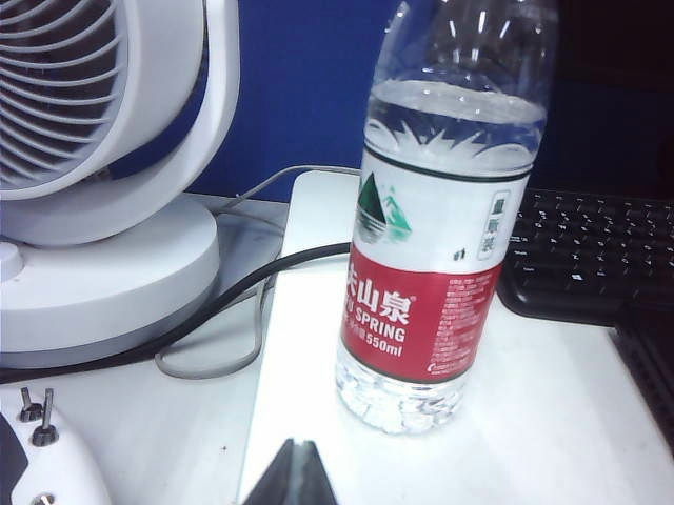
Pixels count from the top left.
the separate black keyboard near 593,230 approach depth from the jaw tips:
0.251 metres
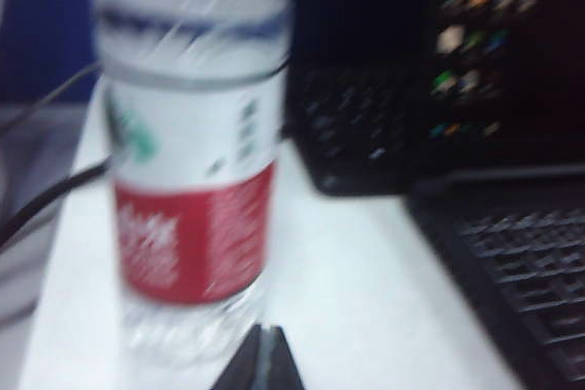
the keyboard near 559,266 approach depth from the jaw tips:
0.123 metres
